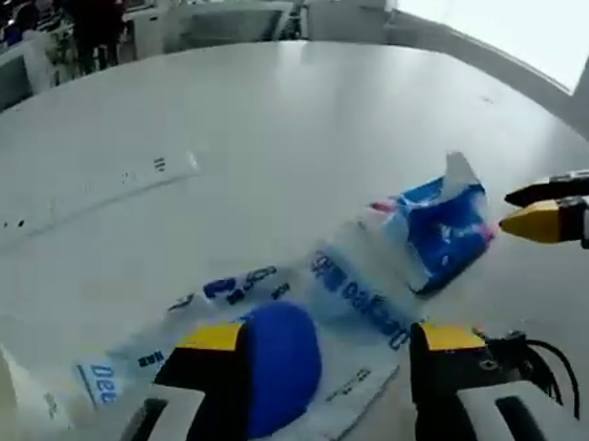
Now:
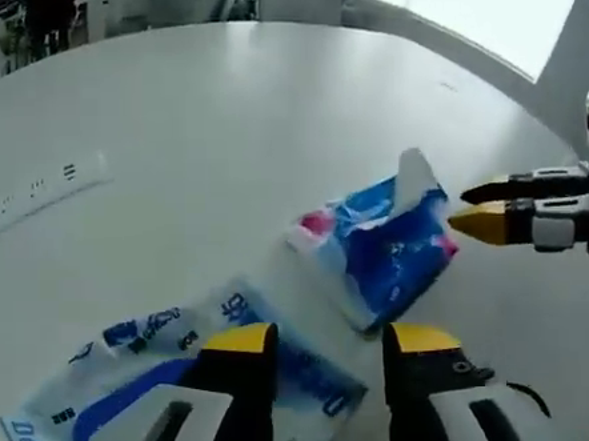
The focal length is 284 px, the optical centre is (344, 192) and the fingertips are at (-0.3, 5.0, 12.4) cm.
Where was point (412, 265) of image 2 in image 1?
[458, 244]
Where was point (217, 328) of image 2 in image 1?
[306, 282]
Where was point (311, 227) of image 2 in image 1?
[380, 207]
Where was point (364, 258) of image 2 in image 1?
[421, 231]
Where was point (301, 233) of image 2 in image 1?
[372, 212]
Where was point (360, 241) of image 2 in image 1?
[418, 218]
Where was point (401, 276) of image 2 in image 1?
[450, 248]
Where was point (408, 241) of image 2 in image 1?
[453, 226]
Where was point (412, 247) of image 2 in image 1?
[457, 231]
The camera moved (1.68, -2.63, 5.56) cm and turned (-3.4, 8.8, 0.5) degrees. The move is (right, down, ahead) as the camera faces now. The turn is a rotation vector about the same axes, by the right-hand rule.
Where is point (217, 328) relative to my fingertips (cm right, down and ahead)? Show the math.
Match in image 1: (306, 282)
Lens distortion: too large to triangulate
Depth ≈ 14.3 cm
Right of the camera ≈ -7.5 cm
Down from the camera ≈ 8.1 cm
From the fingertips = (right, down, depth) − fingertips = (-7.5, 8.1, 14.3) − (-0.3, 5.0, 12.4) = (-7.2, 3.1, 1.9) cm
Between the fingers? no
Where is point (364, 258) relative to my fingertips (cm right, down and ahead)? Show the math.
Match in image 1: (421, 231)
Lens distortion: small
With the camera's turn undone = (421, 231) rotated by (3.4, -8.8, -0.5) degrees = (376, 213)
Disparity in y = 213 − 258 = -45 px
Pixels from centre = 213 − 192 = 21 px
Depth = (focal length × move down − pixels from centre × move ahead) ÷ disparity = (284 × (-2.63) − 21 × 5.56) ÷ (-45) = (-746.92 − 116.76) ÷ (-45) = -863.68 ÷ (-45) = 19.2 cm
Right of the camera = (x − centre x) × depth ÷ focal length = (364 − 344) × 19.2 ÷ 284 = 1.4 cm
Down from the camera = (y − centre y) × depth ÷ focal length = (258 − 192) × 19.2 ÷ 284 = 4.5 cm
From the fingertips = (right, down, depth) − fingertips = (1.4, 4.5, 19.2) − (-0.3, 5.0, 12.4) = (1.7, -0.5, 6.8) cm
Between the fingers? no
